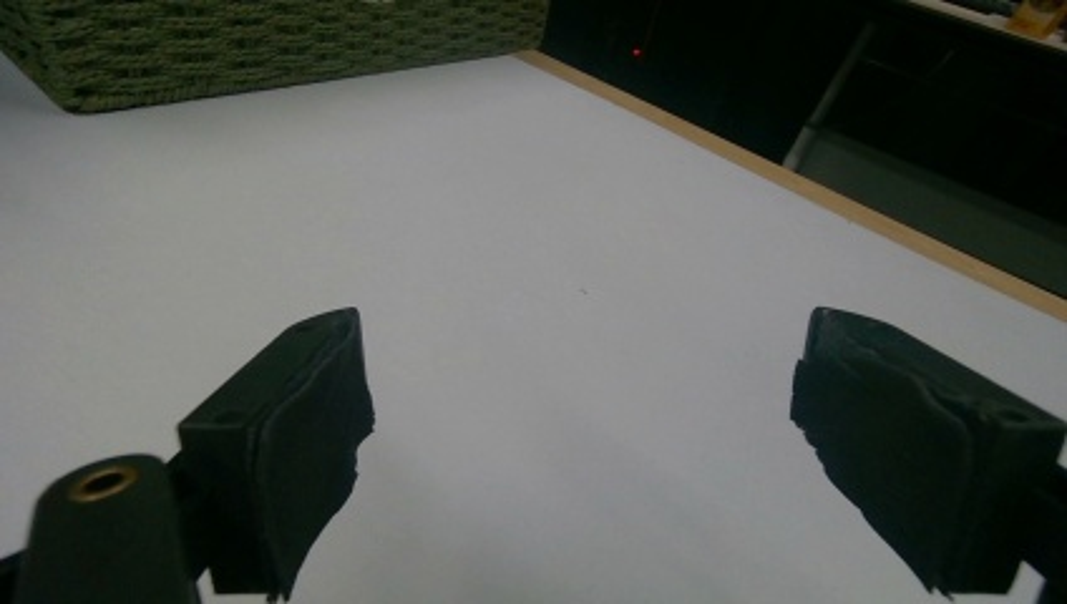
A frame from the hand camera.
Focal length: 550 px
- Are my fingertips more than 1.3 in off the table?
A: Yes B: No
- A: Yes
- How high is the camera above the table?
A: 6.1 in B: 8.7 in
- A: 6.1 in
